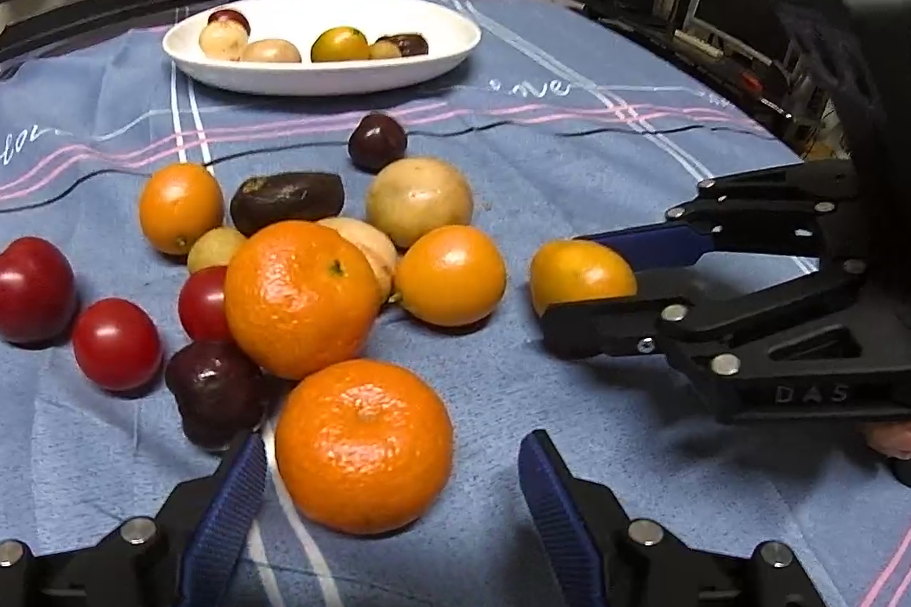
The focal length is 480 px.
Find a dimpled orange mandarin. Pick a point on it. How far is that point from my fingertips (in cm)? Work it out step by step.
Where the fingertips would meet: at (390, 437), depth ≈ 13.1 cm
Dimpled orange mandarin: at (362, 446), depth ≈ 10.4 cm
Ahead = object depth − fingertip depth = 10.4 − 13.1 = -2.7 cm
Right of the fingertips ≈ -0.6 cm
Down from the fingertips ≈ -0.5 cm
Distance = √(ahead² + right² + down²) = √((-2.7)² + (-0.6)² + (-0.5)²) = 2.8 cm
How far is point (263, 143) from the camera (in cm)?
25.0
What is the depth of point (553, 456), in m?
0.10
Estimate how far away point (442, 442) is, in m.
0.11
